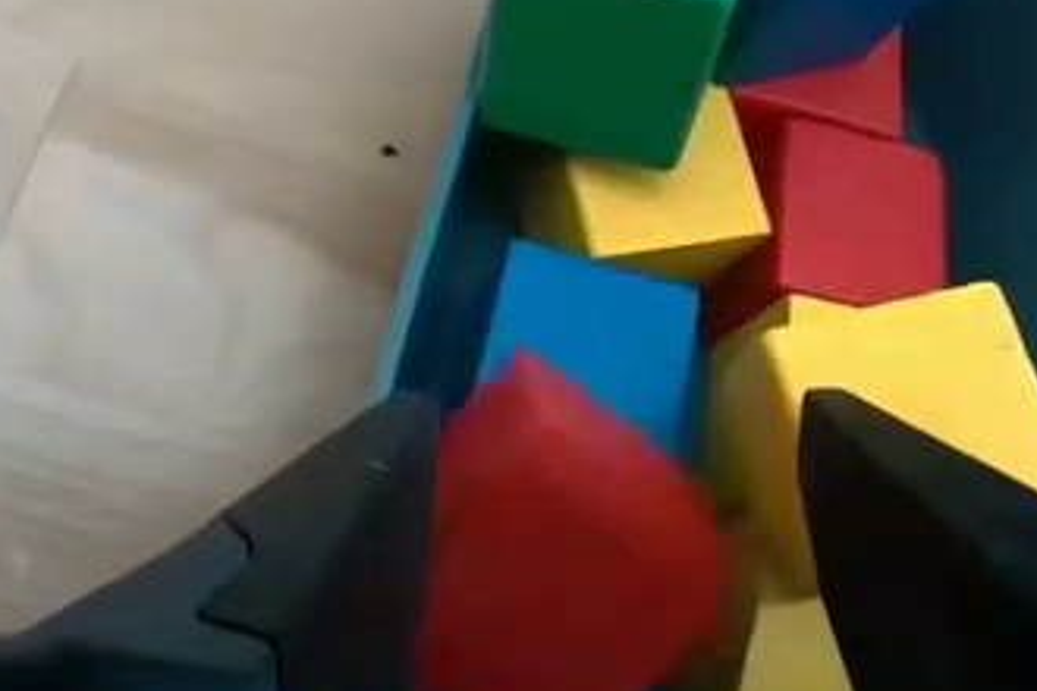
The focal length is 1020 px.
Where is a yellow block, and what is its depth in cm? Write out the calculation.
Position in the image: (674, 224)
Edge pixels: (568, 250), (748, 166)
Size in pixels = √((748 - 568)² + (250 - 166)²) = 199 px
Actual size ≈ 3.1 cm
Distance = focal length × actual size / size in pixels = 1020 × 3.1 / 199 = 15.9 cm
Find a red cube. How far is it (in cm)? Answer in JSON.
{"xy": [573, 588], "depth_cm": 12.7}
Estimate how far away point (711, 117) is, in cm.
15.6
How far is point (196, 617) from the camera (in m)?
0.060
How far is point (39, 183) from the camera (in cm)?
14.4
